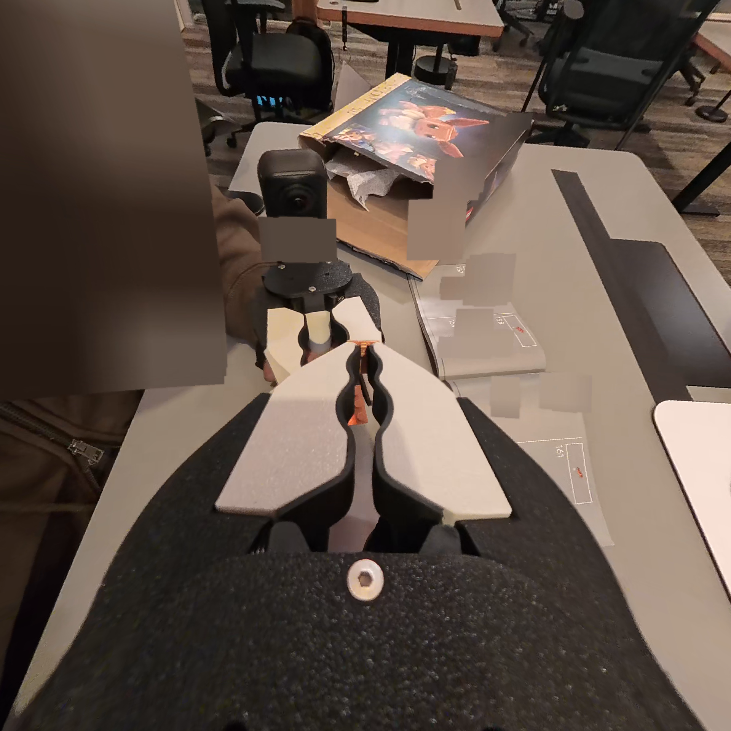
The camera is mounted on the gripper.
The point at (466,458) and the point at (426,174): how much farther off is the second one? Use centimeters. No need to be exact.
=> 33 cm
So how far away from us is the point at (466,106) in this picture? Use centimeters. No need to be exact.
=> 51 cm
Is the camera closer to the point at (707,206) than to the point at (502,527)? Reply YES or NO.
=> NO
